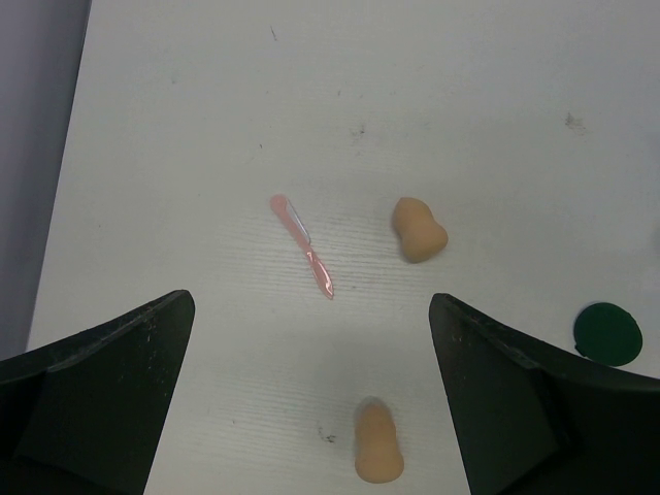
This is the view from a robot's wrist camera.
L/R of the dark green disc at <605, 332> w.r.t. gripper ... Right.
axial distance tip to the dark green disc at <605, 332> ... 3.2 inches.
